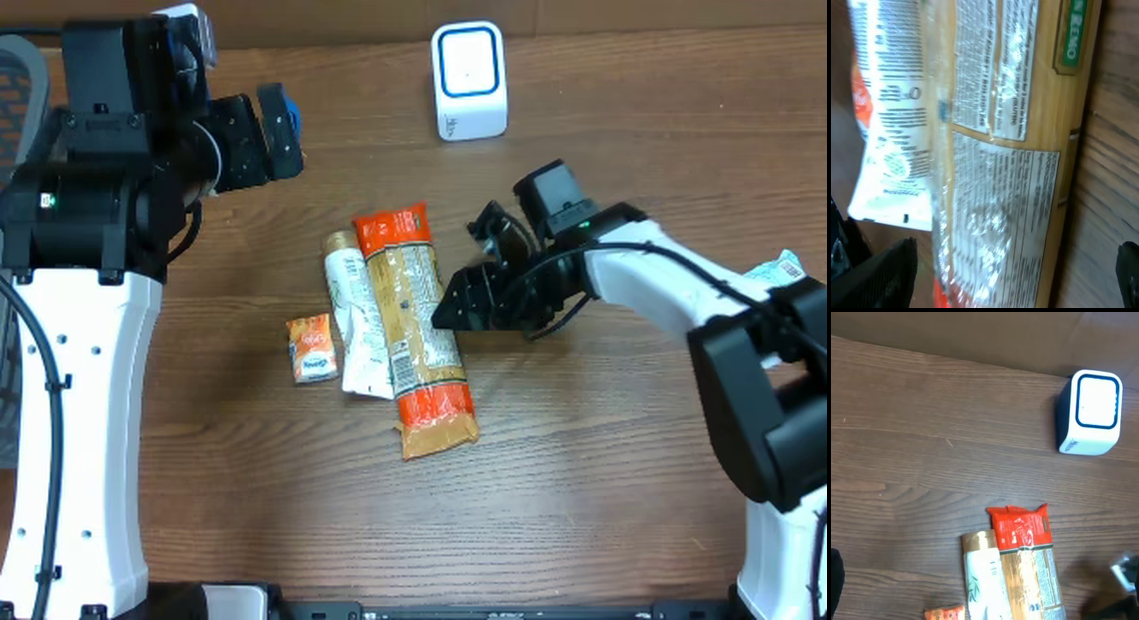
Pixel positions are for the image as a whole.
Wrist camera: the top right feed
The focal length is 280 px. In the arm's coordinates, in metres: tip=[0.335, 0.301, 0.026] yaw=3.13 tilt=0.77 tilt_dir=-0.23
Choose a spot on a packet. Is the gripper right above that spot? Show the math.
Packet: pixel (1004, 128)
Going straight down, the gripper lands at: (1063, 224)
Error right in the image ≈ -0.015 m
Error up in the image ≈ 0.041 m
Image right, in the arm's axes = (cos(yaw), sin(yaw)) = (cos(3.13), sin(3.13)) = (-1.000, 0.012)
Image up, in the arm's axes = (-sin(yaw), cos(yaw)) = (-0.012, -1.000)
Move = error right × image right + error up × image up = -0.015 × (-1.000, 0.012) + 0.041 × (-0.012, -1.000) = (0.015, -0.041) m
New position = tip + move = (0.335, 0.301) + (0.015, -0.041) = (0.350, 0.260) m
Length of the move = √(0.015² + (-0.041)²) = 0.044 m
Lined up (within 0.02 m)? 0.044 ≥ 0.02, so no
